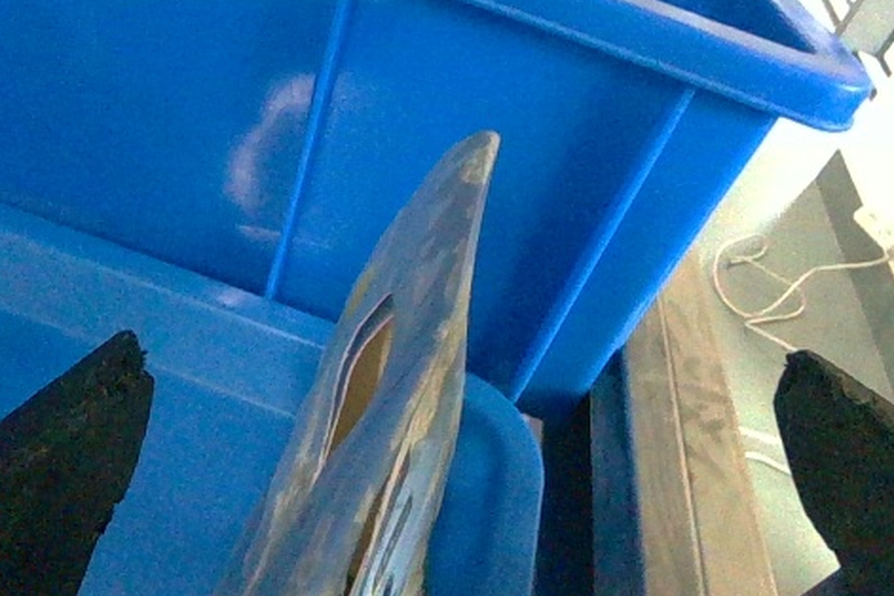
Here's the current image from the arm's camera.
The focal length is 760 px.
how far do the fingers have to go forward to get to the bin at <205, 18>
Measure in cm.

Still 14.7 cm.

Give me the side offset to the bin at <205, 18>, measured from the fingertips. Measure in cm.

Just about 7.0 cm to the left.

